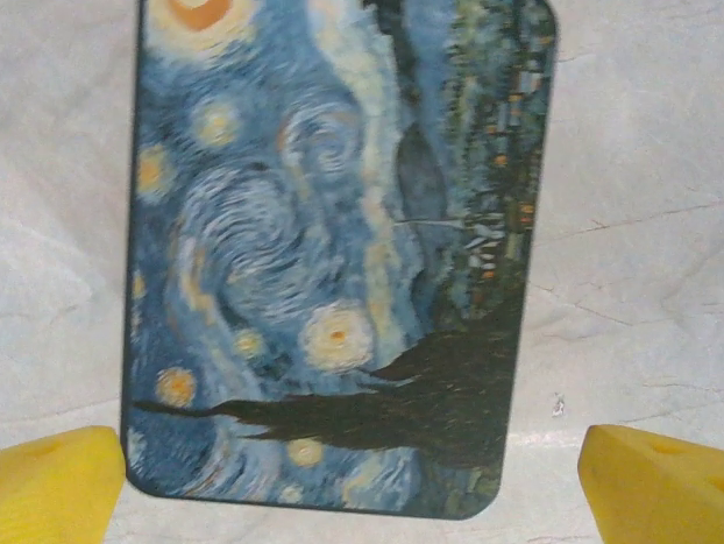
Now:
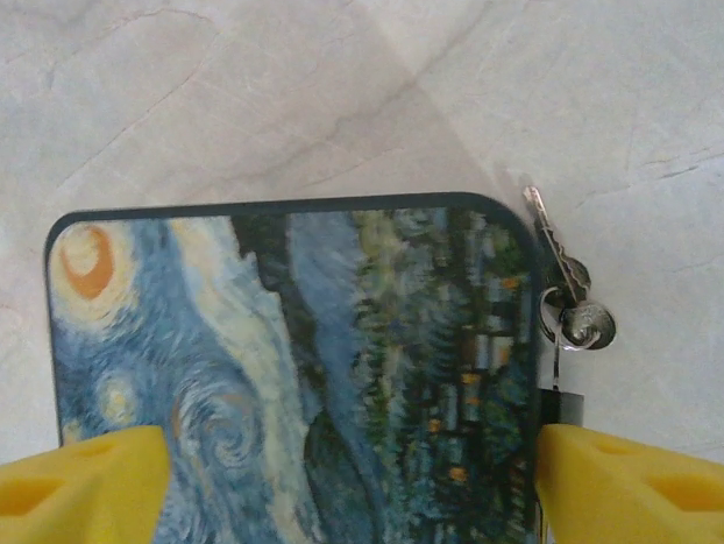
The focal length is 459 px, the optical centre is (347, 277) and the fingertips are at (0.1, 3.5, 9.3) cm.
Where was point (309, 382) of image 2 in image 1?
[407, 102]
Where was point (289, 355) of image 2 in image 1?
[394, 82]
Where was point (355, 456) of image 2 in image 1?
[435, 153]
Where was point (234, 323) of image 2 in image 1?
[349, 56]
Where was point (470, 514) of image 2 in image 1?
[506, 185]
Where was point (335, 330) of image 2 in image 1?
[431, 64]
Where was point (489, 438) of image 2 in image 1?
[523, 135]
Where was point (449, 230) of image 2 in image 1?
[513, 4]
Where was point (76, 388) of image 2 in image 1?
[165, 114]
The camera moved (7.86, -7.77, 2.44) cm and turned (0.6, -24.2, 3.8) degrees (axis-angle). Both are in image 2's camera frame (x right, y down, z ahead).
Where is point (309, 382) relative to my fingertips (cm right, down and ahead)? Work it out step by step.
Match in image 1: (407, 102)
Lens distortion: small
Corrected for the turn = (407, 102) rotated by (-0.6, 24.2, -3.8) degrees = (614, 69)
Shift in y = 69 - 382 = -313 px
Pixels from centre = 69 - 277 = -208 px
Depth = (focal length * move down - pixels from centre * move ahead) / shift = (459 * (-7.77) - (-208) * 2.44) / (-313) = (-3566.43 - (-507.52)) / (-313) = -3058.91 / (-313) = 9.8 cm
Right of the camera = (x - centre x) * depth / focal length = (309 - 347) * 9.8 / 459 = -0.8 cm
Down from the camera = (y - centre y) * depth / focal length = (382 - 277) * 9.8 / 459 = 2.2 cm
From the fingertips = (right, down, depth) - fingertips = (-0.8, 2.2, 9.8) - (0.1, 3.5, 9.3) = (-0.9, -1.3, 0.5) cm
Between the fingers? maybe
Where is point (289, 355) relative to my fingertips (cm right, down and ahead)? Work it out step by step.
Match in image 1: (394, 82)
Lens distortion: small
Corrected for the turn = (394, 82) rotated by (-0.6, 24.2, -3.8) degrees = (596, 51)
Shift in x = 596 - 289 = 307 px
Pixels from centre = 596 - 347 = 249 px
Depth = (focal length * move right - pixels from centre * move ahead) / shift = (459 * 7.86 - 249 * 2.44) / 307 = (3607.74 - 607.56) / 307 = 3000.18 / 307 = 9.8 cm
Right of the camera = (x - centre x) * depth / focal length = (289 - 347) * 9.8 / 459 = -1.2 cm
Down from the camera = (y - centre y) * depth / focal length = (355 - 277) * 9.8 / 459 = 1.7 cm
From the fingertips = (right, down, depth) - fingertips = (-1.2, 1.7, 9.8) - (0.1, 3.5, 9.3) = (-1.3, -1.8, 0.5) cm
Between the fingers? maybe
